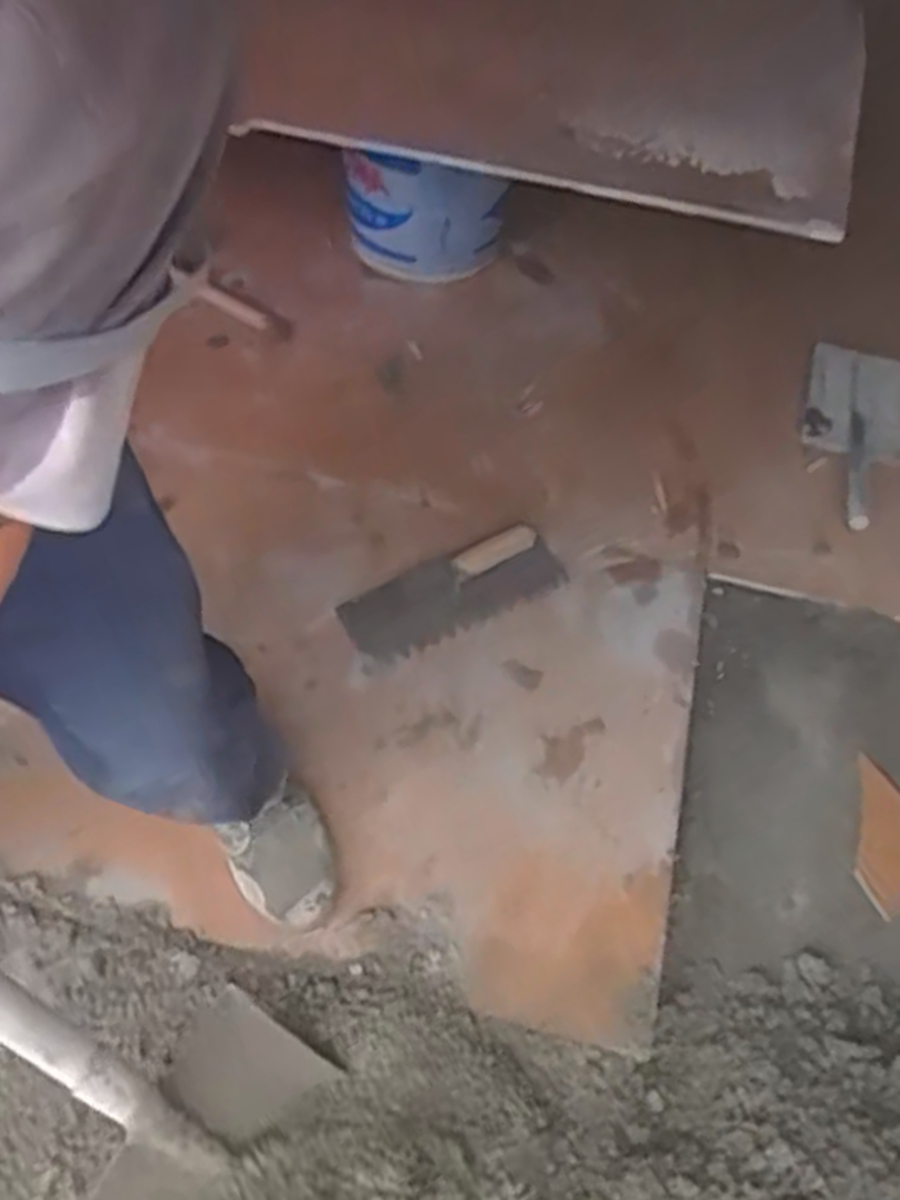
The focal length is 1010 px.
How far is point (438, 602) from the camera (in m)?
1.19
